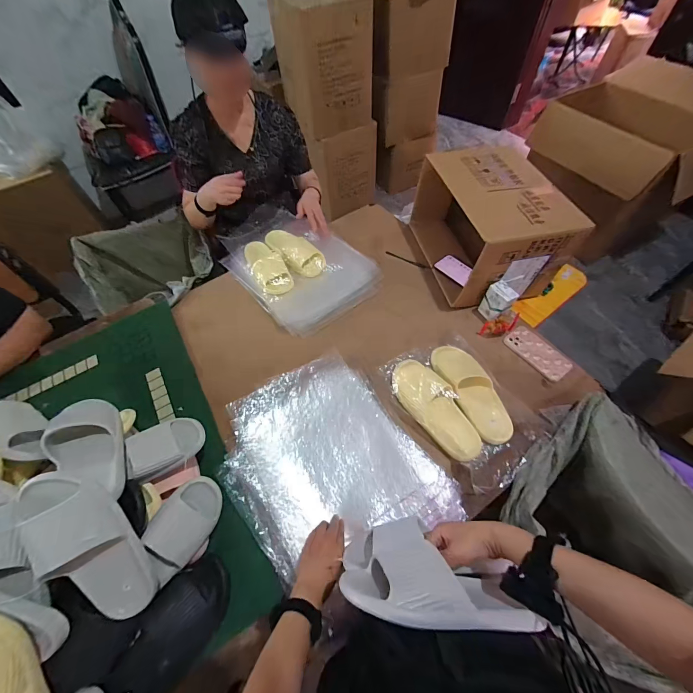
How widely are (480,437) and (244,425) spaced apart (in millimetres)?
529

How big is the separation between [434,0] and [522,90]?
40.23 inches

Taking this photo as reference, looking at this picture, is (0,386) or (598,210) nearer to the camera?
(0,386)

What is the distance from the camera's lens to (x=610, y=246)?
143.4cm

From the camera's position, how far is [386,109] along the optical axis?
1.646 m

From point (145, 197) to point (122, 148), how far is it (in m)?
0.262

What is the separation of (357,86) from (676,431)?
73.54 inches

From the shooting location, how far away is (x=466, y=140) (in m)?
2.134

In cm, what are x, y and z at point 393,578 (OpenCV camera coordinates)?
(6.8, 33.7, 44.6)

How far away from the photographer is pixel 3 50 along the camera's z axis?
53.36 inches

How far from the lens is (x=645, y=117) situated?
1203mm

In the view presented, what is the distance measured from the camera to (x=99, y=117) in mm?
1544

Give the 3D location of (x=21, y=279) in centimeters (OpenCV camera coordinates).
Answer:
(-114.4, -23.7, 107.9)

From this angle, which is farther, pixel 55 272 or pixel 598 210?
pixel 55 272

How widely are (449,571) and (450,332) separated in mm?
550

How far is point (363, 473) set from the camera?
645 mm

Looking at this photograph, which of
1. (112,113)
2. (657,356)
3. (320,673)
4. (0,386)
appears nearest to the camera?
(320,673)

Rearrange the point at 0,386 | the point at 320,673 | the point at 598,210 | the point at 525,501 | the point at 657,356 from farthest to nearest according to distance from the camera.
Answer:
the point at 598,210 → the point at 657,356 → the point at 0,386 → the point at 525,501 → the point at 320,673

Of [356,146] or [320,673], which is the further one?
[356,146]

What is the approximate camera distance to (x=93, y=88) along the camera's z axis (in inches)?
61.39

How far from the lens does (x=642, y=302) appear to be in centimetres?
147.5

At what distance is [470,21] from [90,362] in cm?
279.9

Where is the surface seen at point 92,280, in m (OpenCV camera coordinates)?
(-0.857, -0.223, 1.035)
